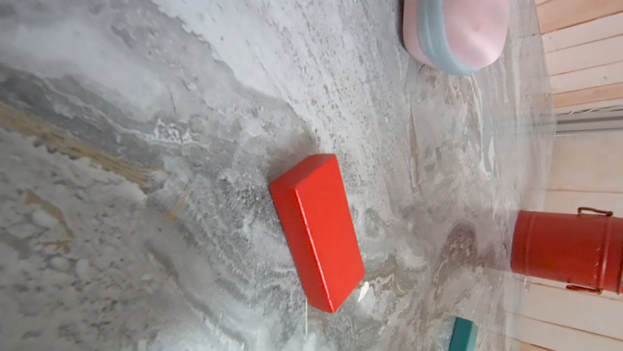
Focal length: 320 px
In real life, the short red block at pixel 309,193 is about 6.3cm long.
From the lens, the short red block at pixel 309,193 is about 12.4cm away.
